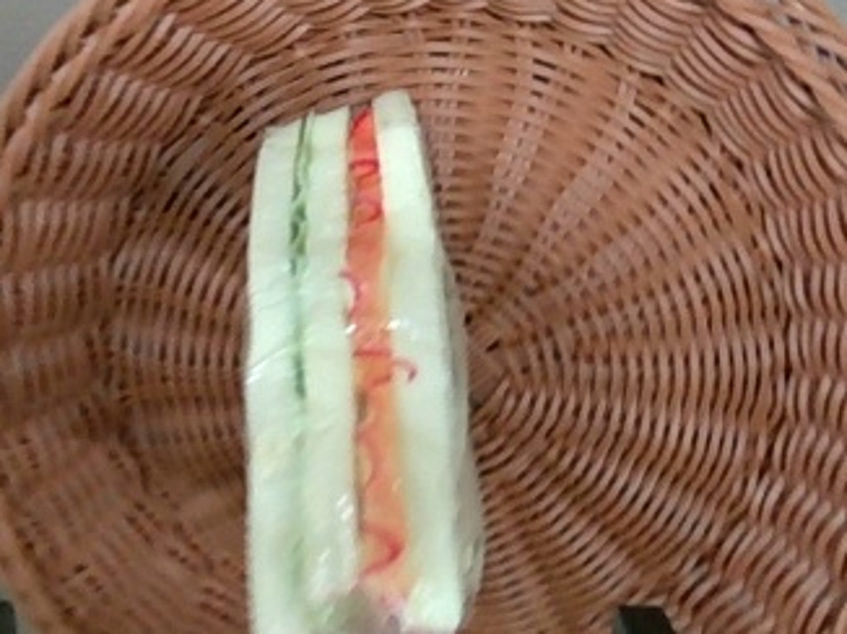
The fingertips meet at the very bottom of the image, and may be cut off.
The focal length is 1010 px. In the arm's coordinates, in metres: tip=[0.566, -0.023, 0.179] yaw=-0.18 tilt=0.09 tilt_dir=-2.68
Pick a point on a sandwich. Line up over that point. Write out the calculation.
Sandwich: pixel (352, 414)
Spot straight below the gripper: (364, 458)
Gap right in the image ≈ -0.003 m
Gap up in the image ≈ 0.008 m
Image right, in the arm's axes = (cos(yaw), sin(yaw)) = (cos(-0.18), sin(-0.18)) = (0.984, -0.179)
Image up, in the arm's axes = (-sin(yaw), cos(yaw)) = (0.179, 0.984)
Move = gap right · image right + gap up · image up = -0.003 · (0.984, -0.179) + 0.008 · (0.179, 0.984) = (-0.002, 0.008) m
Target = tip + move = (0.566, -0.023) + (-0.002, 0.008) = (0.564, -0.015) m
Length of the move = √((-0.002)² + 0.008²) = 0.008 m
Lined up before moving (within 0.02 m)? 0.008 < 0.02, so yes
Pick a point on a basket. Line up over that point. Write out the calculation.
Basket: pixel (783, 310)
Spot straight below the gripper: (364, 458)
Gap right in the image ≈ 0.121 m
Gap up in the image ≈ 0.013 m
Image right, in the arm's axes = (cos(yaw), sin(yaw)) = (cos(-0.18), sin(-0.18)) = (0.984, -0.179)
Image up, in the arm's axes = (-sin(yaw), cos(yaw)) = (0.179, 0.984)
Move = gap right · image right + gap up · image up = 0.121 · (0.984, -0.179) + 0.013 · (0.179, 0.984) = (0.121, -0.009) m
Target = tip + move = (0.566, -0.023) + (0.121, -0.009) = (0.687, -0.032) m
Length of the move = √(0.121² + (-0.009)²) = 0.121 m
Lined up before moving (within 0.02 m)? 0.121 ≥ 0.02, so no
